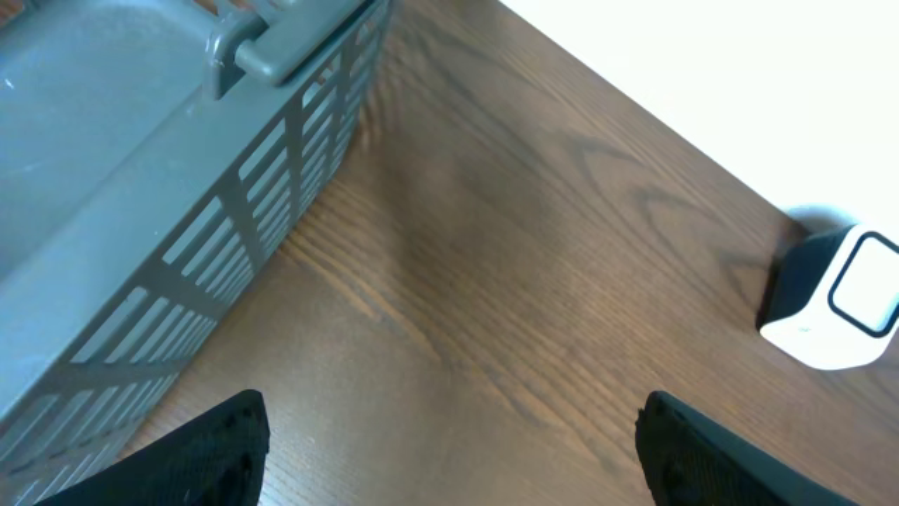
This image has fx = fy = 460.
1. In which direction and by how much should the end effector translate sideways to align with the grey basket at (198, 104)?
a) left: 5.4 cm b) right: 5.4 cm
a)
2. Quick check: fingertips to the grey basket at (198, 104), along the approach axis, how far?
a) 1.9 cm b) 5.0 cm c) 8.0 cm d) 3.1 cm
d)
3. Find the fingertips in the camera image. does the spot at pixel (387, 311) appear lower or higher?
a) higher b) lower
a)
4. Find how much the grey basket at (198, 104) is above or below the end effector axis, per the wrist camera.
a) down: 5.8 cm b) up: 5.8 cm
b)
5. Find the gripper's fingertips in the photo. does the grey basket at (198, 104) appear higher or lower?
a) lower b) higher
b)
